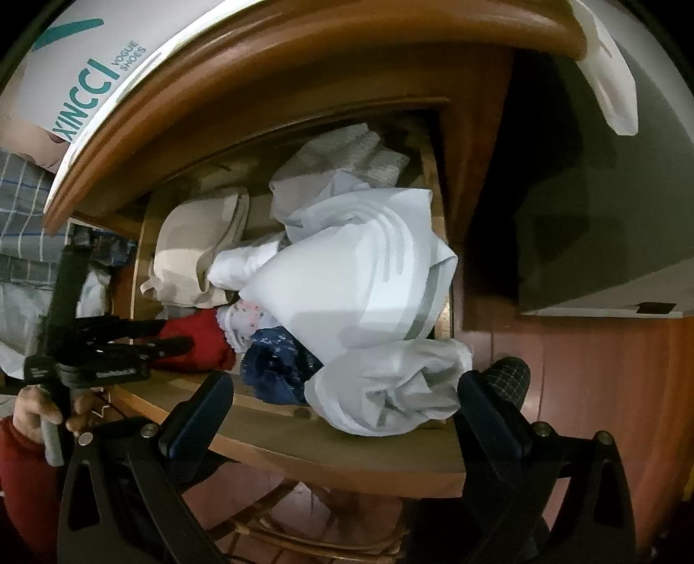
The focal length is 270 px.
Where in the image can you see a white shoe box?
(83, 82)

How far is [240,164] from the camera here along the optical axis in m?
0.308

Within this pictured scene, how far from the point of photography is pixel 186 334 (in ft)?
0.784

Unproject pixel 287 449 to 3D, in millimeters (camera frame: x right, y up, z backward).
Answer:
(-32, -82, -124)

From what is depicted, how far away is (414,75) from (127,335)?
0.323m

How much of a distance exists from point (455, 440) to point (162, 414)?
20.0cm

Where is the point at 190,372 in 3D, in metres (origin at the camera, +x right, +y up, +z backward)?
(-0.167, -0.082, -0.242)

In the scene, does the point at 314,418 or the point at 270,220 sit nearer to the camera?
the point at 314,418

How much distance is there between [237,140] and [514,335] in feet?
1.608

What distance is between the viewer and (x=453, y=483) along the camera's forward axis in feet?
0.302

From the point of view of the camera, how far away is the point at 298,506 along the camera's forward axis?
480 millimetres

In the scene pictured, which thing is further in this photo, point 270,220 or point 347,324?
point 270,220

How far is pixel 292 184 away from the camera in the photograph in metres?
0.231

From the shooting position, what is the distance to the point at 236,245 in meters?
0.255

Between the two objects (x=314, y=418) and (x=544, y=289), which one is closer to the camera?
(x=314, y=418)

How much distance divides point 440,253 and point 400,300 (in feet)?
0.118

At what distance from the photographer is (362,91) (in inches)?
3.98

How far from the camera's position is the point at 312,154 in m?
0.228
